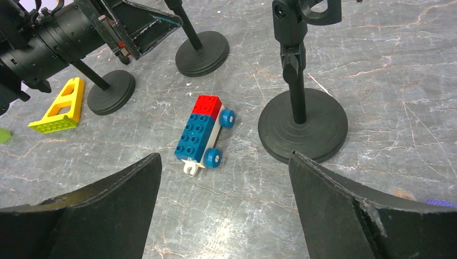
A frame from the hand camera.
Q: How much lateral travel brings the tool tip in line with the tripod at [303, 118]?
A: right 9.6 cm
